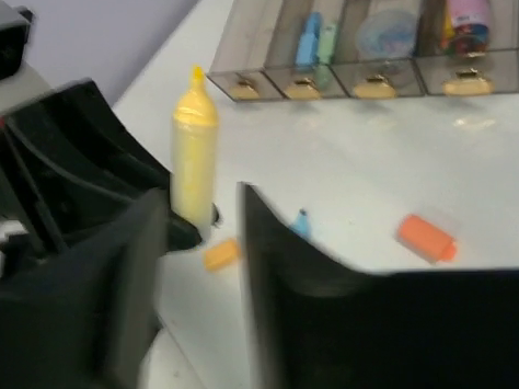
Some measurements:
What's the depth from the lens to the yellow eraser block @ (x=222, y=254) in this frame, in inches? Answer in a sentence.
From where the picture was taken, the yellow eraser block @ (x=222, y=254) is about 18.1 in away.
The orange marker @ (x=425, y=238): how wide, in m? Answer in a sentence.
Width-wise, the orange marker @ (x=425, y=238) comes in at 0.025 m.
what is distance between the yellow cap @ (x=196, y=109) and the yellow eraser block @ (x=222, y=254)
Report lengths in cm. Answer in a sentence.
Taking depth into account, the yellow cap @ (x=196, y=109) and the yellow eraser block @ (x=222, y=254) are 29.0 cm apart.
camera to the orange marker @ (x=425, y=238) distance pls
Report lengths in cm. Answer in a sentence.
The orange marker @ (x=425, y=238) appears at a camera distance of 35.2 cm.
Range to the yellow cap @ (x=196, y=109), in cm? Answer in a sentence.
Along the camera's viewing axis, the yellow cap @ (x=196, y=109) is 20.4 cm out.
